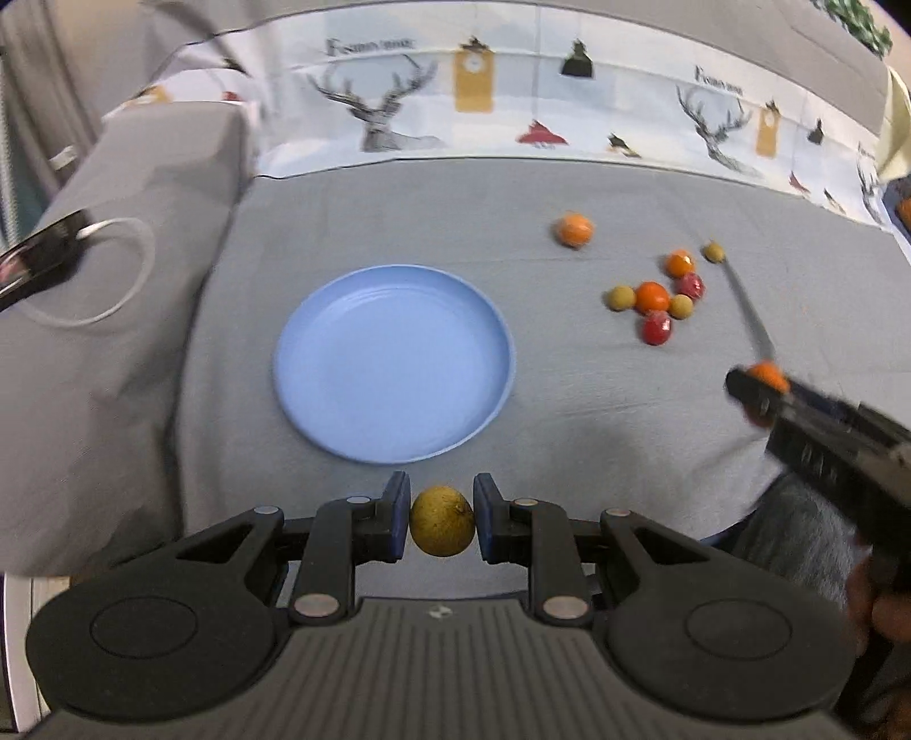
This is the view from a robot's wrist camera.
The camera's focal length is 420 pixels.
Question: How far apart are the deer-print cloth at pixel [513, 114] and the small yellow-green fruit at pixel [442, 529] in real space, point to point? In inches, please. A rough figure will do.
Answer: roughly 26 inches

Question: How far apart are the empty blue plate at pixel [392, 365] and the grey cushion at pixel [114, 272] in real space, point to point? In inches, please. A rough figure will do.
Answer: roughly 10 inches

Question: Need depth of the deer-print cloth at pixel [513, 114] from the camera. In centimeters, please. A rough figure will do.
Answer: roughly 57 centimeters

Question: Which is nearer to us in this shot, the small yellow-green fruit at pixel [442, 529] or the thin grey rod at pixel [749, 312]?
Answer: the small yellow-green fruit

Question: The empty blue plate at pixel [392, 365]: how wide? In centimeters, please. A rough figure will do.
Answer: roughly 20 centimeters

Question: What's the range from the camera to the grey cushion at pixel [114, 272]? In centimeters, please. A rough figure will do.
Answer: roughly 25 centimeters

